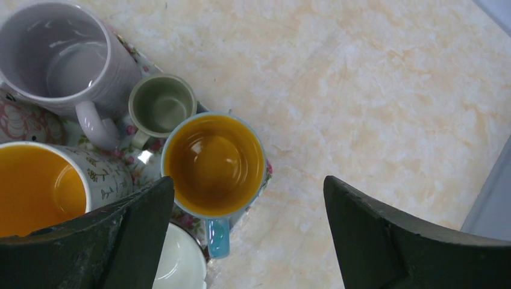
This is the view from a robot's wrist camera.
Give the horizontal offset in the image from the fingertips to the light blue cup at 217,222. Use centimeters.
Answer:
Left by 2.7 centimeters
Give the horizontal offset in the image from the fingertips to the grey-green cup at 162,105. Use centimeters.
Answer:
Left by 10.3 centimeters
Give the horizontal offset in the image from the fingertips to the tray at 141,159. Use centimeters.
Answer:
Left by 13.0 centimeters
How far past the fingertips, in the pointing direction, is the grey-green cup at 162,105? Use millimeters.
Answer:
150 millimeters
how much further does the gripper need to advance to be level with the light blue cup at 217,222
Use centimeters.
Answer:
0.8 centimeters
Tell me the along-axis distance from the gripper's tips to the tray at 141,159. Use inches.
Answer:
4.1 inches
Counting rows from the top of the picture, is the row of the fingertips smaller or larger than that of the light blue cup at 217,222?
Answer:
Smaller
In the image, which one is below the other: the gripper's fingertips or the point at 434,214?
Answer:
The point at 434,214
